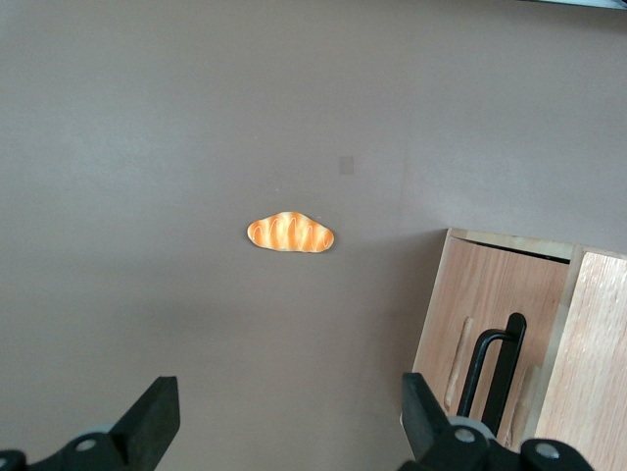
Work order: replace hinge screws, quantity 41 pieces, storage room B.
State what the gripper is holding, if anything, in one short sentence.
The gripper is not holding anything.
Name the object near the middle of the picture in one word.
Croissant
By how much should the gripper move forward to bring its tips level with the croissant near column 290, row 235?
around 0.427 metres
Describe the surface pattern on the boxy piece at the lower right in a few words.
Light brown wood grain
Determine the axial distance between the fingertips and the point near column 509, row 294.
around 0.225 metres
Please say if the point near column 509, row 294 is on the left or right of the tool.
right
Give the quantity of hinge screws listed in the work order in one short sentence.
The work order lists 41 pieces.
